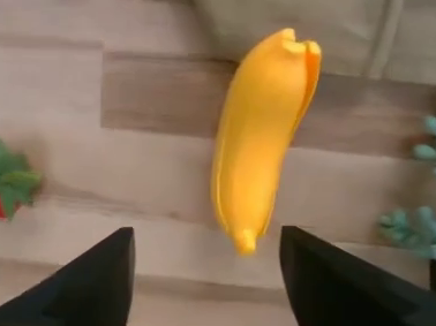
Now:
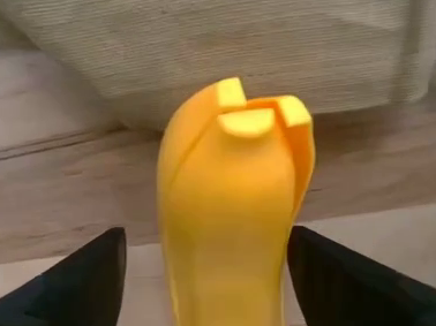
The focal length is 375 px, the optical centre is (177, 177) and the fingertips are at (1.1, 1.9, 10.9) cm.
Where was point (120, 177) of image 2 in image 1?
[202, 89]
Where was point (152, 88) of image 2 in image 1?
[243, 36]
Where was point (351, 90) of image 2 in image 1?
[341, 63]
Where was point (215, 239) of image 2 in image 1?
[260, 111]
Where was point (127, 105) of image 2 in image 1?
[226, 43]
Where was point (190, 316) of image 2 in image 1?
[229, 163]
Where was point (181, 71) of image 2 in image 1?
[261, 31]
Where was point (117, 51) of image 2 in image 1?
[232, 11]
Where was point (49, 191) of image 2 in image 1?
[158, 87]
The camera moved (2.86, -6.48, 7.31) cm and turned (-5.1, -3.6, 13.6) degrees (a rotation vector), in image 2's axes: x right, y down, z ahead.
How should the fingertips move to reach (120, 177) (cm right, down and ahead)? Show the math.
Match in image 1: (202, 89)
Lens distortion: small
Without the rotation = (202, 89) rotated by (5.1, 3.6, -13.6) degrees = (200, 46)
Parallax in y = 46 − 177 = -131 px
Pixels from centre = 46 − 177 = -131 px
Depth = (focal length × move down − pixels from centre × move ahead) / parallax = (375 × (-6.48) − (-131) × 7.31) / (-131) = (-2430 − (-957.61)) / (-131) = -1472.39 / (-131) = 11.2 cm
Right of the camera = (x − centre x) × depth / focal length = (120 − 177) × 11.2 / 375 = -1.7 cm
Down from the camera = (y − centre y) × depth / focal length = (177 − 177) × 11.2 / 375 = 0.0 cm
From the fingertips = (right, down, depth) − fingertips = (-1.7, 0.0, 11.2) − (1.1, 1.9, 10.9) = (-2.8, -1.9, 0.3) cm
Between the fingers? maybe
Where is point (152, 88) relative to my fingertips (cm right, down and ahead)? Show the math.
Match in image 1: (243, 36)
Lens distortion: small
Without the rotation = (243, 36) rotated by (5.1, 3.6, -13.6) degrees = (229, -20)
Parallax in y = -20 − 88 = -108 px
Pixels from centre = -20 − 177 = -197 px
Depth = (focal length × move down − pixels from centre × move ahead) / parallax = (375 × (-6.48) − (-197) × 7.31) / (-108) = (-2430 − (-1440.07)) / (-108) = -989.93 / (-108) = 9.2 cm
Right of the camera = (x − centre x) × depth / focal length = (152 − 177) × 9.2 / 375 = -0.6 cm
Down from the camera = (y − centre y) × depth / focal length = (88 − 177) × 9.2 / 375 = -2.2 cm
From the fingertips = (right, down, depth) − fingertips = (-0.6, -2.2, 9.2) − (1.1, 1.9, 10.9) = (-1.7, -4.1, -1.7) cm
Between the fingers? no
